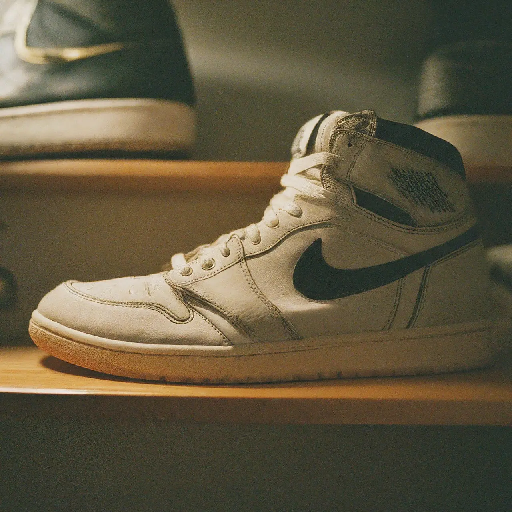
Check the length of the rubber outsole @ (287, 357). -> 293 millimetres end to end.
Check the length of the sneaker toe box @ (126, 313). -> 124 millimetres end to end.
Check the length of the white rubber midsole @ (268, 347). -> 292 millimetres end to end.
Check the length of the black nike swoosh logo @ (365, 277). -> 124 millimetres end to end.
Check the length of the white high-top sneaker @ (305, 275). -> 294 millimetres end to end.
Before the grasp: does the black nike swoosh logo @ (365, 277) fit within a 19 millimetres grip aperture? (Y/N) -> N
